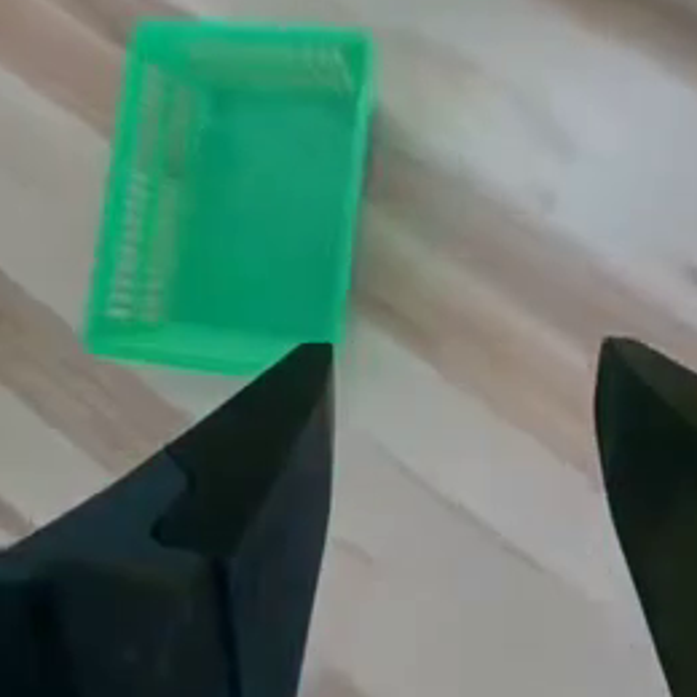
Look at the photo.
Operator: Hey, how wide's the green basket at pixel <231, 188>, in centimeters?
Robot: 11.2 cm
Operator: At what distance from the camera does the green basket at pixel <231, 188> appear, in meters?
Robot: 0.421 m
